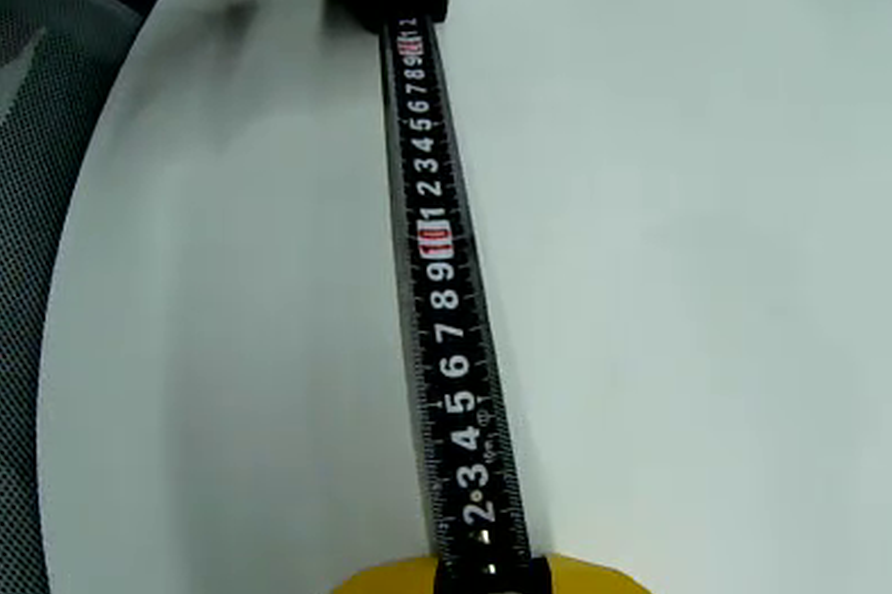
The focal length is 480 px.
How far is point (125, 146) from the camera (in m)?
0.185
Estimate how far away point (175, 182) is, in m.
0.173
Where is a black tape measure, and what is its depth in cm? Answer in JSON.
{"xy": [466, 445], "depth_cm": 11.7}
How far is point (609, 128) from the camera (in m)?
0.168
